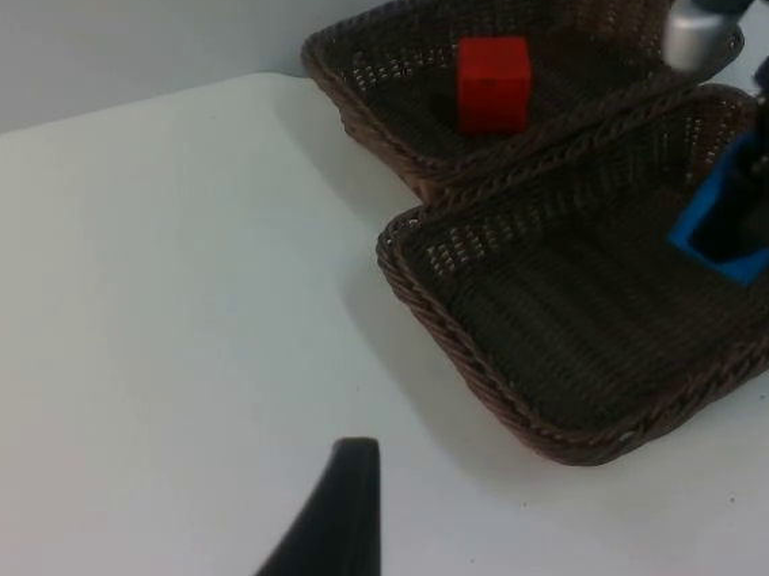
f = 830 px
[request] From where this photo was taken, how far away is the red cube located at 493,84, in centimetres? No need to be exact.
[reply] 59 centimetres.
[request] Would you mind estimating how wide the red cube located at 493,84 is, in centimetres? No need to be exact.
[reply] 5 centimetres.
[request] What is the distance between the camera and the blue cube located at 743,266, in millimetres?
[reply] 447 millimetres.
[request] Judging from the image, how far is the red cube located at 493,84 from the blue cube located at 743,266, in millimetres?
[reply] 222 millimetres.
